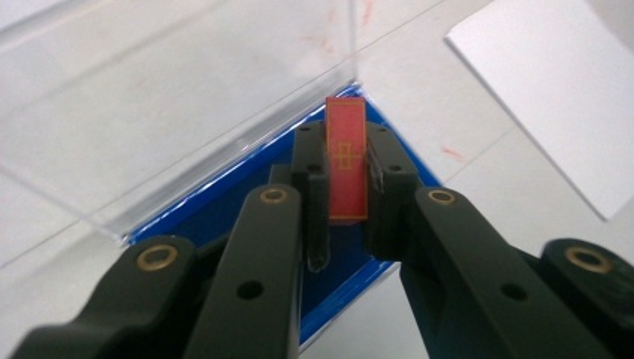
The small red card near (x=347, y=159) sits 10.1 cm from the camera.
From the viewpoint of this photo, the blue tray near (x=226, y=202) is 15.0 cm away.
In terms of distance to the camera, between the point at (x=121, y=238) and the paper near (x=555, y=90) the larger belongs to the paper near (x=555, y=90).
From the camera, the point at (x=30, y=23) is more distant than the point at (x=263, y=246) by 11.2 cm.
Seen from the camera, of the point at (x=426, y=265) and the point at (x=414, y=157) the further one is the point at (x=414, y=157).
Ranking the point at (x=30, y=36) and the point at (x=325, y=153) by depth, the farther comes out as the point at (x=30, y=36).
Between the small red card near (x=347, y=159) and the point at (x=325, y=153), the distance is 0.8 cm.
